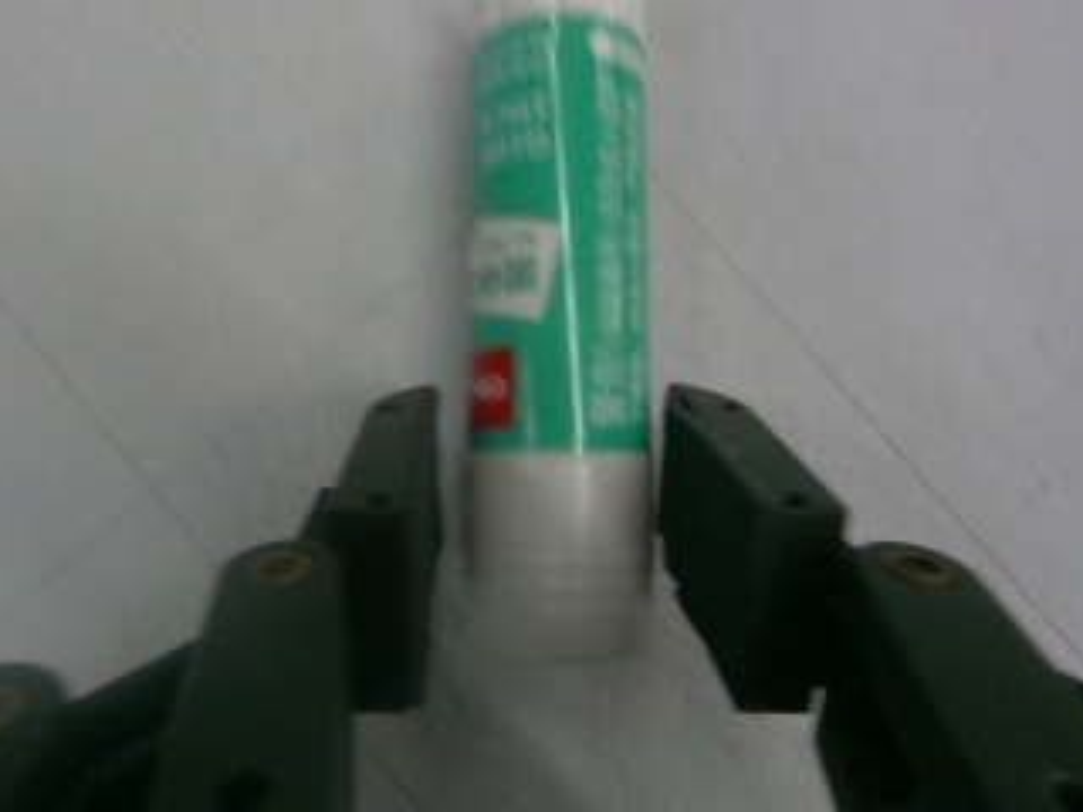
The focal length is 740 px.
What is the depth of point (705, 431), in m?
0.08
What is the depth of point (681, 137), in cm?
12.0
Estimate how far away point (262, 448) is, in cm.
11.5
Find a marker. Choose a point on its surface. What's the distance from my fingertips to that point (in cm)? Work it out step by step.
Where the fingertips would meet: at (544, 447), depth ≈ 11.2 cm
Marker: at (560, 461), depth ≈ 9.2 cm
Ahead = object depth - fingertip depth = 9.2 - 11.2 = -2.0 cm
Right of the fingertips ≈ 0.0 cm
Down from the fingertips ≈ 0.1 cm
Distance = √(ahead² + right² + down²) = √((-2.0)² + 0.0² + 0.1²) = 2.0 cm
